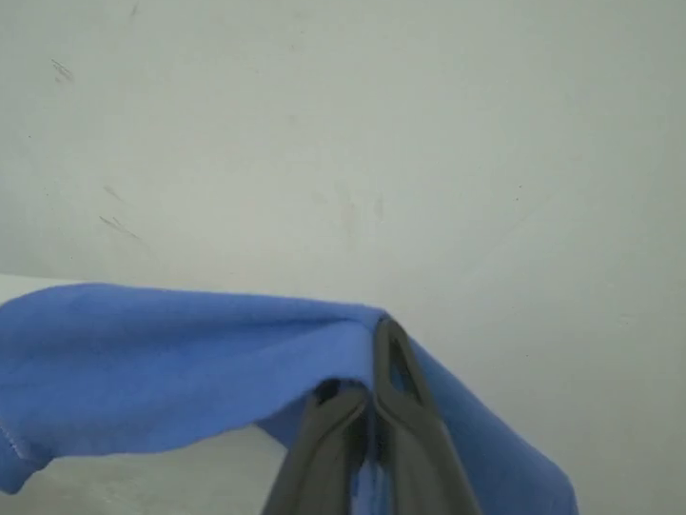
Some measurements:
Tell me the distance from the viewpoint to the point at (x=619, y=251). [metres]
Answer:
0.198
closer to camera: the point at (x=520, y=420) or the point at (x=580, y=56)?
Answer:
point at (x=580, y=56)
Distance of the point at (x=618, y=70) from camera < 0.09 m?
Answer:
nope
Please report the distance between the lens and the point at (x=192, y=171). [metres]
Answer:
0.274
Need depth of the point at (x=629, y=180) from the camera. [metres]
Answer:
0.186
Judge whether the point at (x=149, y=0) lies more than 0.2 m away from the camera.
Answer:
yep
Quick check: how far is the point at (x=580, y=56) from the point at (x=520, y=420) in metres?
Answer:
0.187
